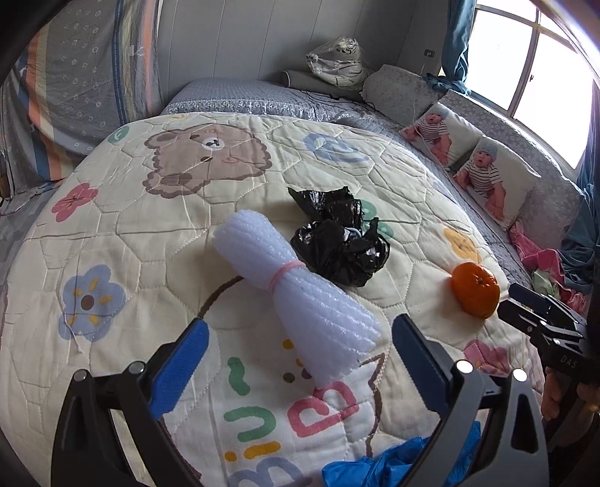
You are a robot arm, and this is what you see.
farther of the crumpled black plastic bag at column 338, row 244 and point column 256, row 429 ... The crumpled black plastic bag at column 338, row 244.
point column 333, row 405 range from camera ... 13 cm.
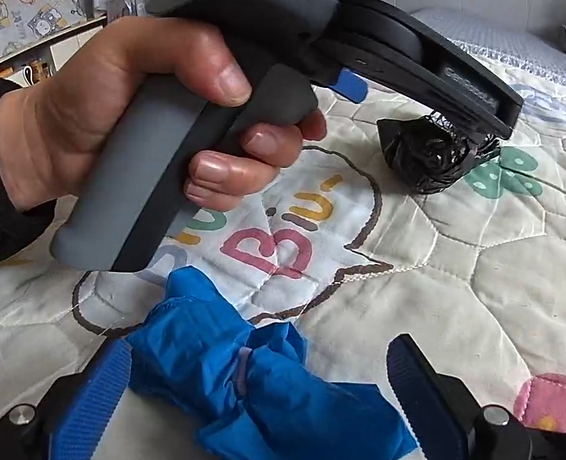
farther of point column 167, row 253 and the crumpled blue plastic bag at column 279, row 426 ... Point column 167, row 253.
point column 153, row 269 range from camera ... 18 cm.
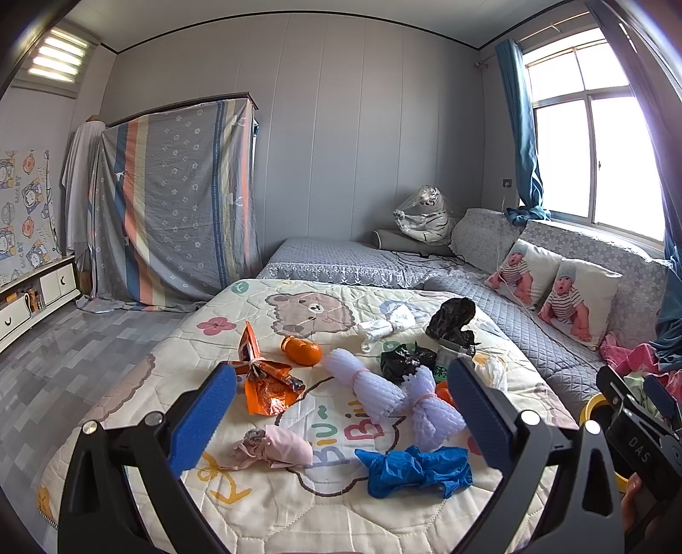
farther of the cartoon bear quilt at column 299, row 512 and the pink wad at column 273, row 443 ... The pink wad.
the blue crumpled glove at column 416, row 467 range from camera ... 20 cm.
